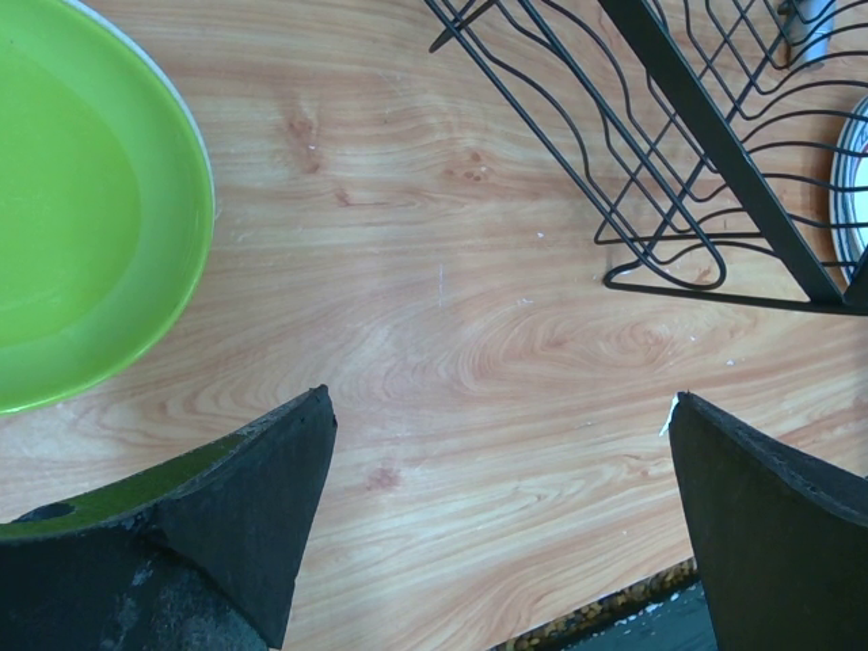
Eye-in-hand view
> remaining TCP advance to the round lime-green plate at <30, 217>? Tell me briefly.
I'd say 3.4 inches.
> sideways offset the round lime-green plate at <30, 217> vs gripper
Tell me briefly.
It comes to 6.9 inches to the left.
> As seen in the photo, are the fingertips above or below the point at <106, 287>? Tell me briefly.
In the photo, the fingertips are below the point at <106, 287>.
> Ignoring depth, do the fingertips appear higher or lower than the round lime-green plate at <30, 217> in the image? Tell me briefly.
In the image, the fingertips appear lower than the round lime-green plate at <30, 217>.
